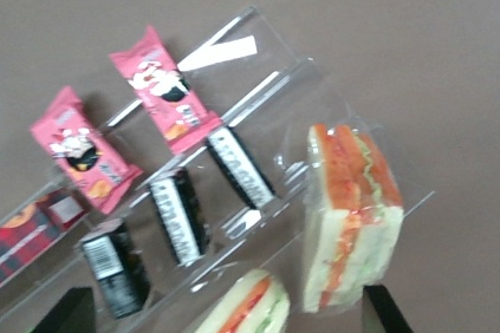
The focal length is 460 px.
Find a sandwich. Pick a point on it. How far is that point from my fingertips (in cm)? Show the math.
Where the fingertips would meet: pixel (233, 290), depth ≈ 15.5 cm
Sandwich: pixel (355, 204), depth ≈ 27.8 cm
Forward = object depth - fingertip depth = 27.8 - 15.5 = 12.3 cm
Right of the fingertips ≈ 6.7 cm
Down from the fingertips ≈ -1.0 cm
Distance = √(forward² + right² + down²) = √(12.3² + 6.7² + (-1.0)²) = 14.0 cm
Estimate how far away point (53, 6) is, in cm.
50.6
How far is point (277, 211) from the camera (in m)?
0.518
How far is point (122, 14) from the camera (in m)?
0.510
